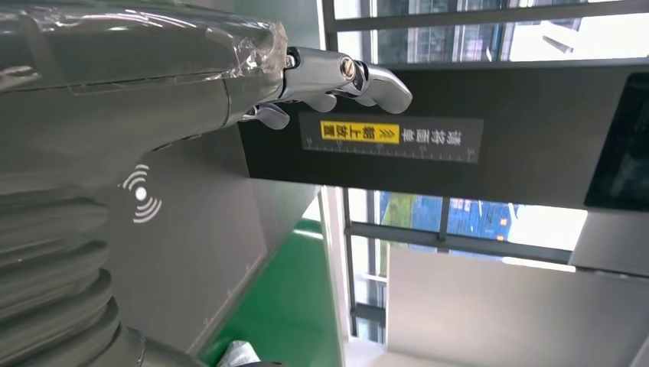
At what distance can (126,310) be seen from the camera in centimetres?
27.9

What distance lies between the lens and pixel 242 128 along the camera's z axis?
41.8 cm

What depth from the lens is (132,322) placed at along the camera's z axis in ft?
0.94
